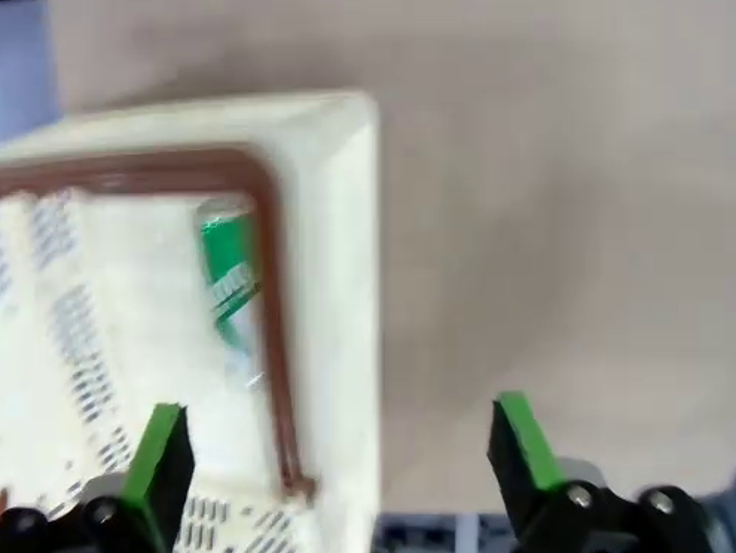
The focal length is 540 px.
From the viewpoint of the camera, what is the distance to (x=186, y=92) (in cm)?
35.5

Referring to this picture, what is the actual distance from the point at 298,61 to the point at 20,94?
1.386 m

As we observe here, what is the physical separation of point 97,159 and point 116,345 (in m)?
0.336

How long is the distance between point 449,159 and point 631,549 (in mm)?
291

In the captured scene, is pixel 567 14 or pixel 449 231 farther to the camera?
pixel 449 231

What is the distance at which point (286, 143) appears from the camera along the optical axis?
0.537 ft

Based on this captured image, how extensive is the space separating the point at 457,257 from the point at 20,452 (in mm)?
351

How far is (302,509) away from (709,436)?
389 mm

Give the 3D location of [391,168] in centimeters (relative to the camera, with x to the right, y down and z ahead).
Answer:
(1.6, -7.2, 35.6)

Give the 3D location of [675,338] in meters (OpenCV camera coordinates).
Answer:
(0.242, 0.049, 0.375)

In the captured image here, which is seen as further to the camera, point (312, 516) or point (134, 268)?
point (134, 268)

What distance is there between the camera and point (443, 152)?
13.65 inches

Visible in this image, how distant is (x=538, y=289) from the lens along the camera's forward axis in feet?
1.233

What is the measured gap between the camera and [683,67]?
296 mm

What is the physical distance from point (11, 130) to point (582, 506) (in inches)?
67.23

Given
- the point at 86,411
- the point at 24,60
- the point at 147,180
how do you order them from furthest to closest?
the point at 24,60, the point at 86,411, the point at 147,180

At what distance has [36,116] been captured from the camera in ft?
4.229

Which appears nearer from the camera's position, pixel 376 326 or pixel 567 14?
pixel 567 14

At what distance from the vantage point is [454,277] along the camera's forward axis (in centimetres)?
38.2

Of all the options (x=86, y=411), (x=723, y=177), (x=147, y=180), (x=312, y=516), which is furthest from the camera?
(x=86, y=411)

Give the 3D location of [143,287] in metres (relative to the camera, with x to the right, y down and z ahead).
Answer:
(-0.188, 0.010, 0.427)

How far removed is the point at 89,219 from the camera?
1.332 ft

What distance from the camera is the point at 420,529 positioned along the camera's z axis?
5.144 ft
